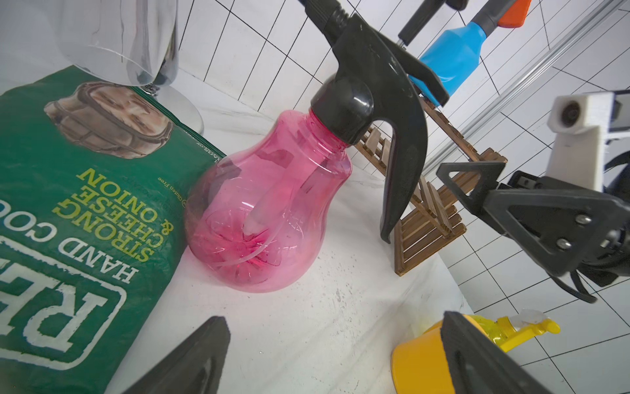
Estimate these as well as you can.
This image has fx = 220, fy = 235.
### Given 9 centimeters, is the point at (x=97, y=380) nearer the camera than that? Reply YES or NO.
NO

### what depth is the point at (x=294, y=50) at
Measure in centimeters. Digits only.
48.9

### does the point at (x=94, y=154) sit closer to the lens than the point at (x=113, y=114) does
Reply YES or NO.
YES

